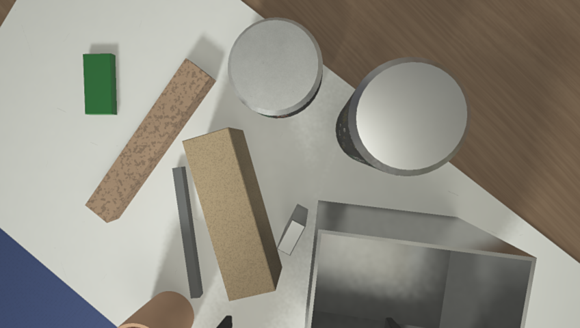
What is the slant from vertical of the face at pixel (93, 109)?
89 deg
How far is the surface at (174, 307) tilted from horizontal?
87 deg
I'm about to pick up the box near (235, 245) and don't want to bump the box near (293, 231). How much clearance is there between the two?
1.4cm
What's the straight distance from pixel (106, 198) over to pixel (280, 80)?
21.3cm
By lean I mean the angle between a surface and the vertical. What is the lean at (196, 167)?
90 deg
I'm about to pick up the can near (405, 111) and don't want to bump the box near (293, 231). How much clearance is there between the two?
6.7cm
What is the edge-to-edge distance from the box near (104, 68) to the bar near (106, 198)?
3.6cm
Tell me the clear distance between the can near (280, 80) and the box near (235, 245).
2.3cm
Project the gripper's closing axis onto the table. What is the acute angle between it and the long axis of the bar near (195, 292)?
83 deg
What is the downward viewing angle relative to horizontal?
83 deg
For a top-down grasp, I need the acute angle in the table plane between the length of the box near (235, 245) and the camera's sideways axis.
74 deg
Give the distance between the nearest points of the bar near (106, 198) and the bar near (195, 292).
1.8cm
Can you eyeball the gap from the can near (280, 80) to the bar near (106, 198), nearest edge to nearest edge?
2.2cm
